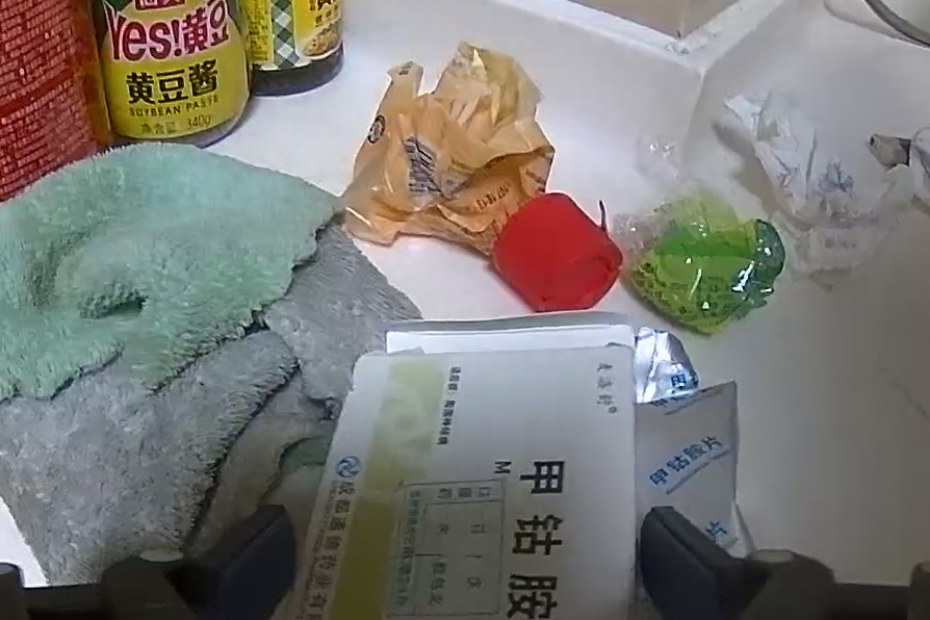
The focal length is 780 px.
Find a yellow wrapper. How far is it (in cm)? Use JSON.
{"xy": [455, 147], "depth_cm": 23.5}
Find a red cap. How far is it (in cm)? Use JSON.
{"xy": [553, 251], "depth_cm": 24.2}
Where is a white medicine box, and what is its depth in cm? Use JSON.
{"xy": [482, 516], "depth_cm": 14.6}
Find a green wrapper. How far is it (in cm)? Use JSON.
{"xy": [711, 260], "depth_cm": 24.5}
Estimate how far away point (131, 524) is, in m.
0.167
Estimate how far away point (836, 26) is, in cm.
53.1
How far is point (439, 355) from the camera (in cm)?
18.4
